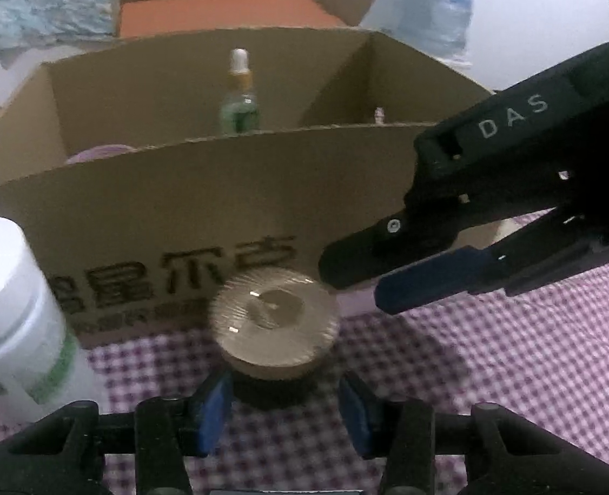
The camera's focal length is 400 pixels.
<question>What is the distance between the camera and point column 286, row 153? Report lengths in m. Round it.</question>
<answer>Estimated at 0.16 m.</answer>
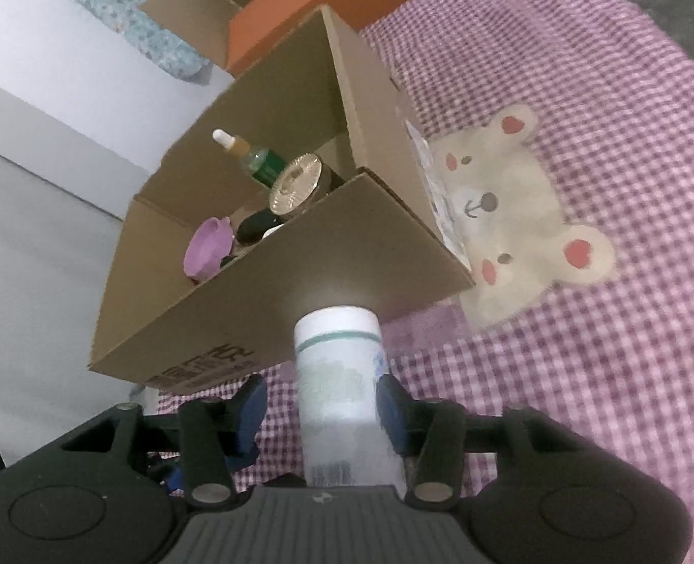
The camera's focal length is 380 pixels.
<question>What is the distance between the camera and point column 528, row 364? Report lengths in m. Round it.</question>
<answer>Estimated at 0.17 m.</answer>
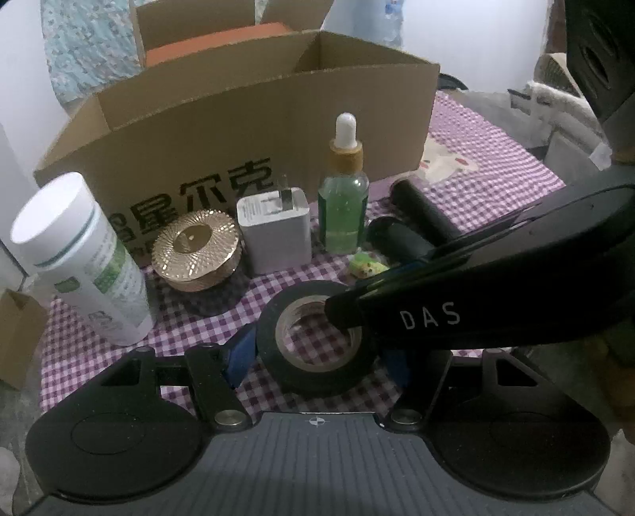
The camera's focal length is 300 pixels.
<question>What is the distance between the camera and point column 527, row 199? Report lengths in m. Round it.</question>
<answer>Estimated at 0.25 m.</answer>
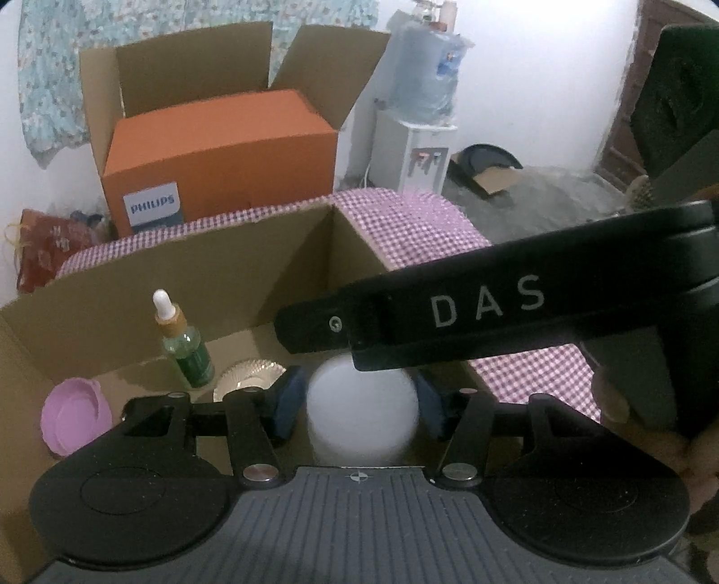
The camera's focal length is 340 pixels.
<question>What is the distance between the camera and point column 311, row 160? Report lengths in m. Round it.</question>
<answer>Estimated at 0.56 m.</answer>
